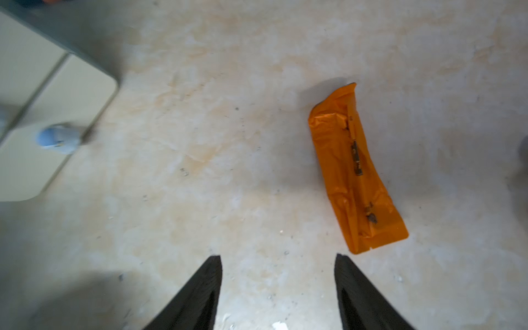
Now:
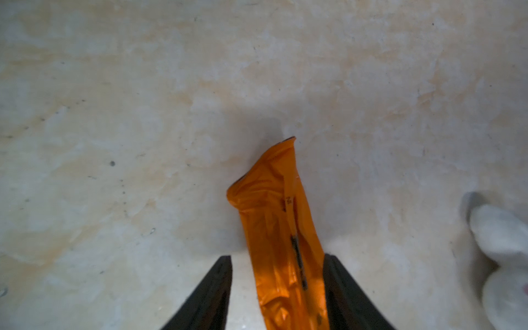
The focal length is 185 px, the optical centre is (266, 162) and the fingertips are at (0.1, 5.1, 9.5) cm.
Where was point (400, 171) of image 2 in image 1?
[451, 114]
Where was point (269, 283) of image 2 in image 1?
[333, 183]
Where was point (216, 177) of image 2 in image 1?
[297, 117]
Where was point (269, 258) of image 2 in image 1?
[334, 168]
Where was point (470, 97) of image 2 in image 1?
out of view
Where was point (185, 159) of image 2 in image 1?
[278, 106]
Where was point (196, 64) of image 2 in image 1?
[285, 45]
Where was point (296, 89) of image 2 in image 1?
[356, 55]
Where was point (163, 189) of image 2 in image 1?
[264, 124]
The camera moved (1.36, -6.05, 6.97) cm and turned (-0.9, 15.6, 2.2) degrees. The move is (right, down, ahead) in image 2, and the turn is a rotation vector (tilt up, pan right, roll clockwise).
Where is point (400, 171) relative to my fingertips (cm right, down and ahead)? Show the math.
In image 1: (451, 114)
Lens distortion: small, but non-square pixels can throw off triangulation
Depth ≈ 15.6 cm
Right of the camera = (x - centre x) * depth / focal length = (400 - 266) * 15.6 / 185 = 11.3 cm
Down from the camera = (y - centre y) * depth / focal length = (171 - 162) * 15.6 / 185 = 0.8 cm
Offset = (right, down, depth) - fingertips = (11.3, 0.8, 15.6) - (0.1, 5.1, 9.5) = (11.2, -4.3, 6.1) cm
Between the fingers? no
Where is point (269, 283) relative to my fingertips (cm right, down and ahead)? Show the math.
In image 1: (333, 183)
Lens distortion: small
Corrected for the turn = (333, 183) rotated by (0.9, -15.6, -2.2) degrees = (281, 177)
Parallax in y = 177 - 283 = -106 px
Pixels from centre = 177 - 162 = 15 px
Depth = (focal length * move down - pixels from centre * move ahead) / parallax = (185 * (-6.05) - 15 * 6.97) / (-106) = (-1119.25 - 104.55) / (-106) = -1223.8 / (-106) = 11.5 cm
Right of the camera ≈ 0.1 cm
Down from the camera ≈ 7.0 cm
Offset = (right, down, depth) - fingertips = (0.1, 7.0, 11.5) - (0.1, 5.1, 9.5) = (0.0, 1.9, 2.0) cm
Between the fingers? no
